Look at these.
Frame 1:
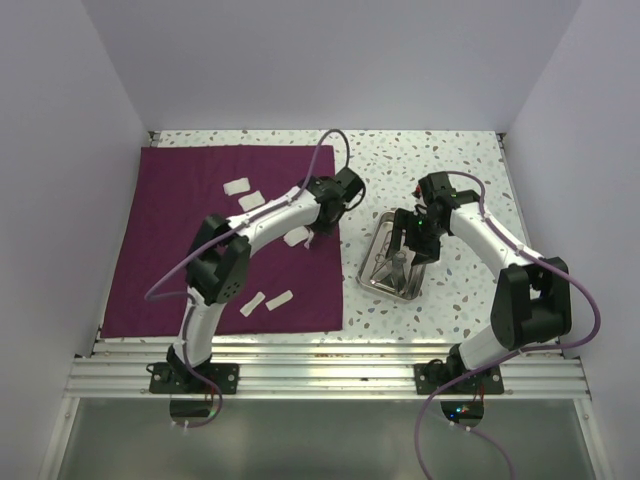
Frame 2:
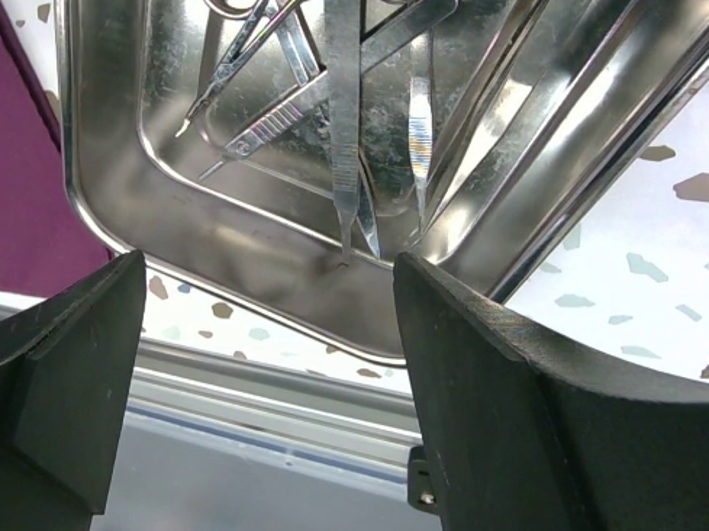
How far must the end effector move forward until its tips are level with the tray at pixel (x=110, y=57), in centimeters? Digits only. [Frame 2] 9.0
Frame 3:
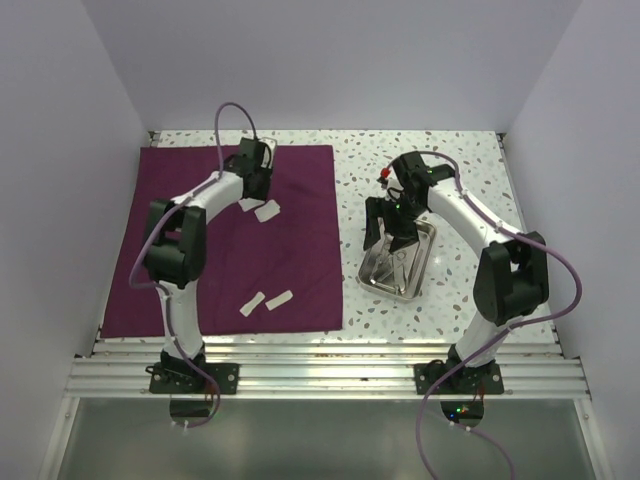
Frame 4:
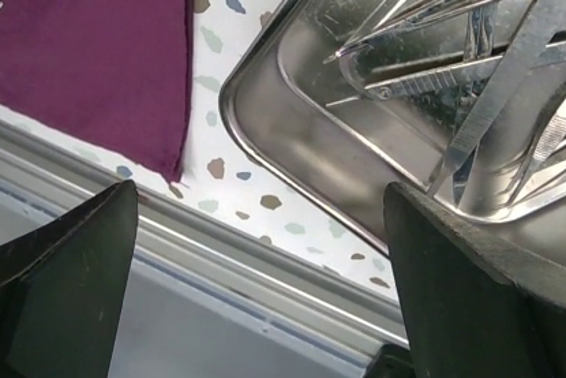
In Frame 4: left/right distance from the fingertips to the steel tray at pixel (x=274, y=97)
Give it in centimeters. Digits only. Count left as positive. -0.6
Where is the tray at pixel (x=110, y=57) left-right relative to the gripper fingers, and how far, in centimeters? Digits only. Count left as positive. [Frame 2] 5.8
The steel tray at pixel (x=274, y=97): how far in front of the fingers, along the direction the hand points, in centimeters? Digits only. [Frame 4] 9.3
